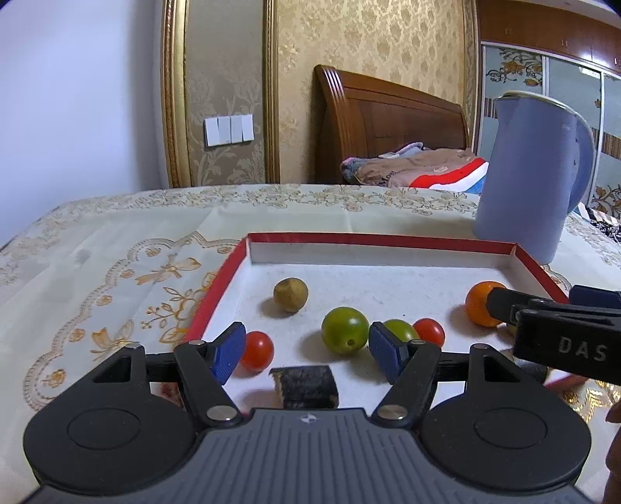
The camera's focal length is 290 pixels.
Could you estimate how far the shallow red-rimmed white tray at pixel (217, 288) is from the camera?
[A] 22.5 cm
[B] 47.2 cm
[A]
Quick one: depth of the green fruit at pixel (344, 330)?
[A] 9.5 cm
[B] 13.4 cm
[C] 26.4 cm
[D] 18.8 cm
[D]
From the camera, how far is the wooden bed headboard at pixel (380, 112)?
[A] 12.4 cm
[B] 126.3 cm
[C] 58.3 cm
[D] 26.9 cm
[B]
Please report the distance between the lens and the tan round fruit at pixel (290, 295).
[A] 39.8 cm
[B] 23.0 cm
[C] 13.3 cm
[B]
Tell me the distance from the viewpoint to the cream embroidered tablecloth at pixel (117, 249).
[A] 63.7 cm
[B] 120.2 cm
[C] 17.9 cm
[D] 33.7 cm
[D]
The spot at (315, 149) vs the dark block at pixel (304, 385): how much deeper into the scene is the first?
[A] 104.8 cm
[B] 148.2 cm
[A]
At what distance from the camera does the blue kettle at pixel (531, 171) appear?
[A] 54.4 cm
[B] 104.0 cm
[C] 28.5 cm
[C]
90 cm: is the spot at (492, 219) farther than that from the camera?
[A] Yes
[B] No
[B]
